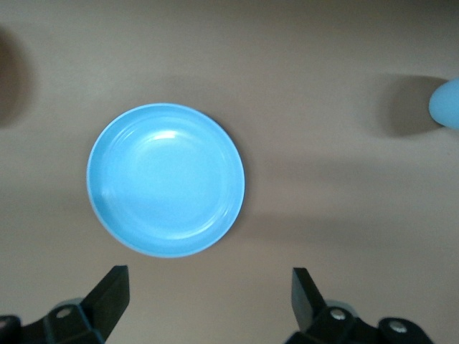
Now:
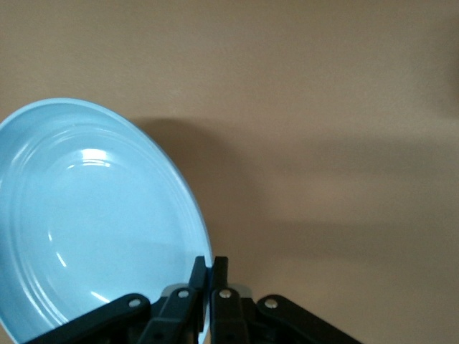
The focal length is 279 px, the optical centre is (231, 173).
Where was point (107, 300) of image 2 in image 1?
[159, 233]
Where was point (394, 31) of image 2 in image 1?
[342, 79]
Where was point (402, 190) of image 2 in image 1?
[344, 180]
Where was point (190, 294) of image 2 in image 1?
on the gripper
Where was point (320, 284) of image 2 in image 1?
[289, 241]
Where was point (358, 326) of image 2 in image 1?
[312, 272]
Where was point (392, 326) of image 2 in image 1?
[335, 272]
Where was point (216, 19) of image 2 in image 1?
[232, 60]
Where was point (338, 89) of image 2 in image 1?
[307, 112]
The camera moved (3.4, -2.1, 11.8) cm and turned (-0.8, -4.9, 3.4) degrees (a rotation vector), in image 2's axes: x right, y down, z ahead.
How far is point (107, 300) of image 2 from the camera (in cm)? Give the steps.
Match in image 1: (159, 233)
Lens distortion: small
Corrected for the turn = (159, 233) rotated by (0.8, 4.9, -3.4) degrees = (188, 231)
Disparity in x = 188 − 107 = 81 px
Pixels from centre = 188 − 231 = -43 px
Depth = (focal length × move right − pixels from centre × move ahead) / disparity = (279 × 3.4 − (-43) × 11.8) / 81 = (948.6 − (-507.4)) / 81 = 1456 / 81 = 18.0 cm
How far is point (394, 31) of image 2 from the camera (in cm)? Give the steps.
Match in image 1: (342, 79)
Lens distortion: small
Corrected for the turn = (342, 79) rotated by (0.8, 4.9, -3.4) degrees = (365, 64)
Disparity in y = 64 − 31 = 33 px
Pixels from centre = 64 − 173 = -109 px
Depth = (focal length × move down − pixels from centre × move ahead) / disparity = (279 × (-2.1) − (-109) × 11.8) / 33 = (-585.9 − (-1286.2)) / 33 = 700.3 / 33 = 21.2 cm
